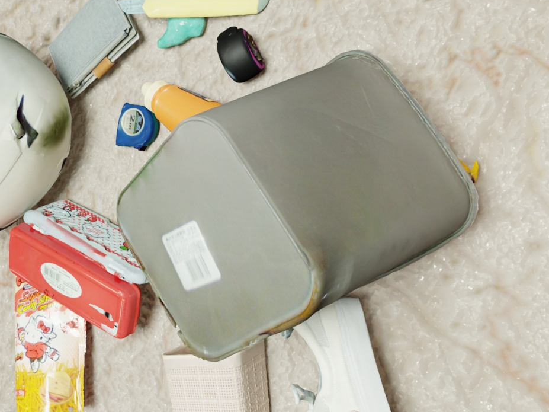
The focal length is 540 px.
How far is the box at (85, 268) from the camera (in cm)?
68.3
